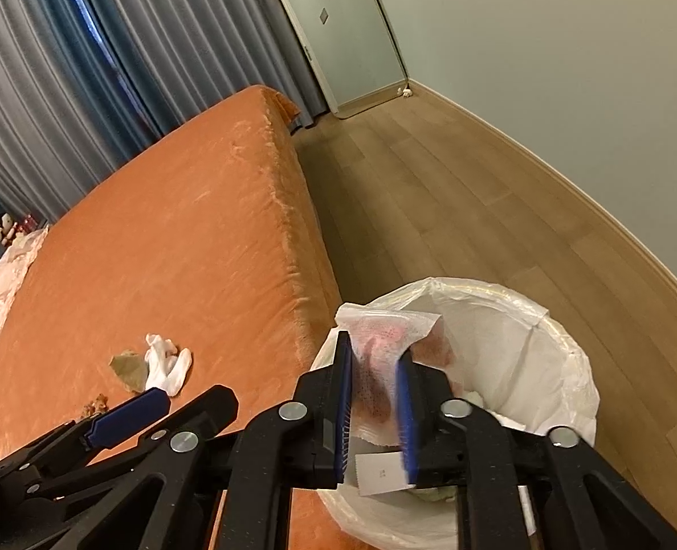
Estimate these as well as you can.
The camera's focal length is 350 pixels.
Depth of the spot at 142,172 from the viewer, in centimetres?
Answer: Roughly 115.8 centimetres.
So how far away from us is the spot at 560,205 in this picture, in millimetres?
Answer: Roughly 961 millimetres.
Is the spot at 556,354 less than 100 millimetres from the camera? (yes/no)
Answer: No.
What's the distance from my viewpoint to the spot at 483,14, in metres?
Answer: Roughly 0.847 metres.
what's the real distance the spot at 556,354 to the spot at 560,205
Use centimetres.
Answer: Roughly 91.6 centimetres.
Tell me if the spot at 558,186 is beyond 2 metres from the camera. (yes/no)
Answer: No.
